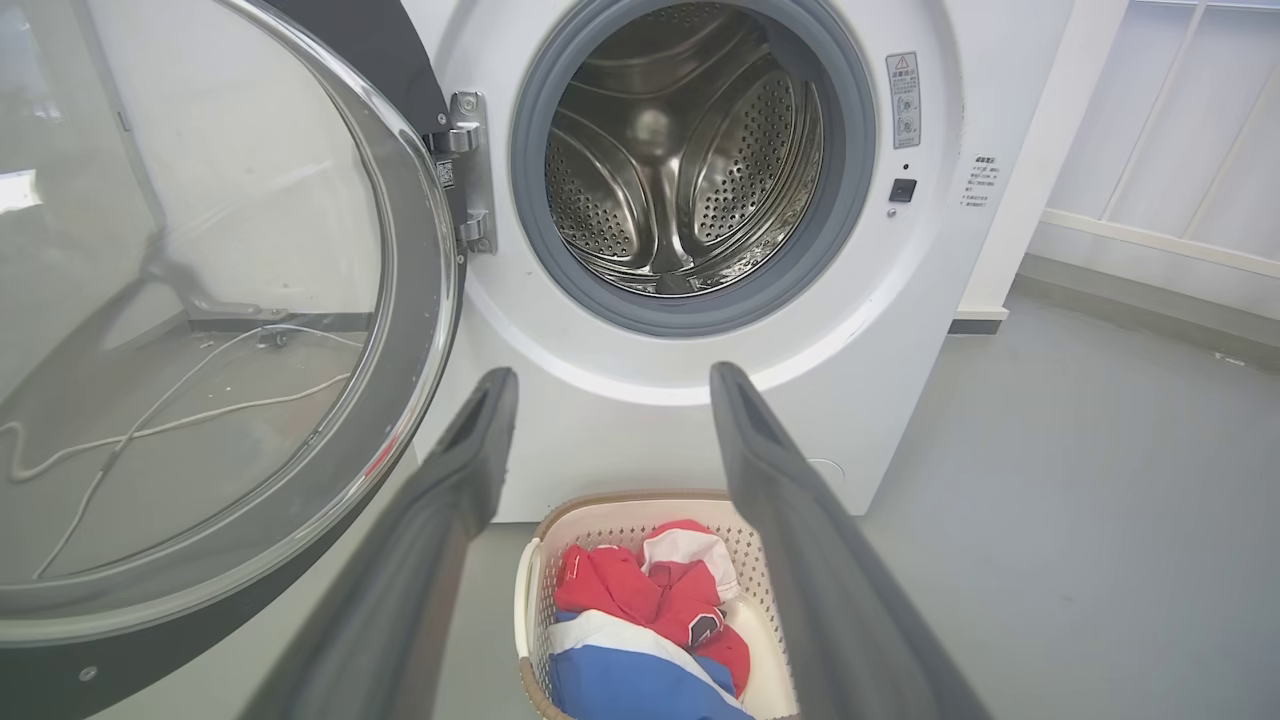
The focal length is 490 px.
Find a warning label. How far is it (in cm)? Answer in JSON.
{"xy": [904, 71], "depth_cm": 42.1}
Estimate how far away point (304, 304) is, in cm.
29.6
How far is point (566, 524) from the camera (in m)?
0.529
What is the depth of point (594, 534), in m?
0.551
